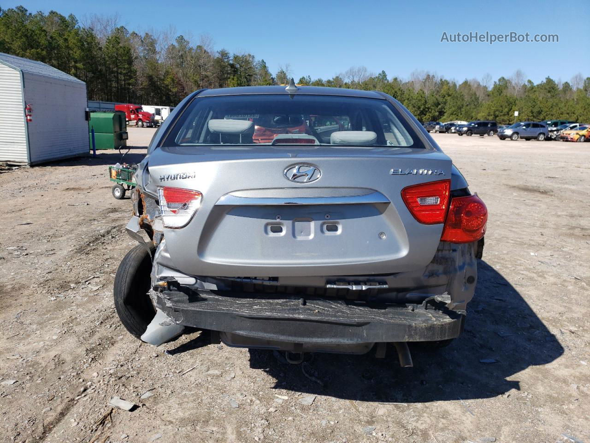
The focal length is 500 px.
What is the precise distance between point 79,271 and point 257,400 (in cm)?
301

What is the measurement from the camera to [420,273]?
8.59ft

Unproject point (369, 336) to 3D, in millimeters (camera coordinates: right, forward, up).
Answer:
(378, 2500, -578)

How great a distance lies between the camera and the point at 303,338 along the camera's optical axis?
8.27 feet

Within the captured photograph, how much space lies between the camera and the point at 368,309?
257 cm

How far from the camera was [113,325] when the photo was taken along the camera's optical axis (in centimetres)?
391

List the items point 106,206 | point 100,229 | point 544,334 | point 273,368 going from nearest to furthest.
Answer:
point 273,368 → point 544,334 → point 100,229 → point 106,206

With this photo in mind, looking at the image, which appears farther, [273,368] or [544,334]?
[544,334]

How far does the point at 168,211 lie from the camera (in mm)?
2521

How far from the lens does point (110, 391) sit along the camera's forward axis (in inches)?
118

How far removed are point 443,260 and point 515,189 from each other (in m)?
10.9

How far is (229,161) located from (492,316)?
302cm

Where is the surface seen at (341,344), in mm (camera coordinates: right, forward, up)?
(239, 2527, -625)

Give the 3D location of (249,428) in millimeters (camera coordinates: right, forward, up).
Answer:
(-250, 2699, -1127)

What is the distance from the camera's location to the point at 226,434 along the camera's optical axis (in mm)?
2635

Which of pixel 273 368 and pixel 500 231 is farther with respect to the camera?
pixel 500 231

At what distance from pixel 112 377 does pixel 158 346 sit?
351mm

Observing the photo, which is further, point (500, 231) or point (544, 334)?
point (500, 231)

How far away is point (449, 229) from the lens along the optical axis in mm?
2621

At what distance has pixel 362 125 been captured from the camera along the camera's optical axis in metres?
3.65

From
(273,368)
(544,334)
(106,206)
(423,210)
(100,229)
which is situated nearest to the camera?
(423,210)

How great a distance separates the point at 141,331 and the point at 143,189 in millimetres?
1187

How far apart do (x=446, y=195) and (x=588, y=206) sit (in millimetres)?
9084
